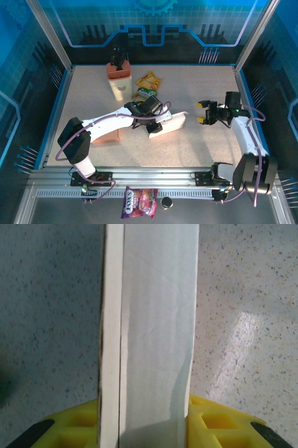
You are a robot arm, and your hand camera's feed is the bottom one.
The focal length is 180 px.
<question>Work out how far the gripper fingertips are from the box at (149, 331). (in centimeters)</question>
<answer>4.6cm.</answer>
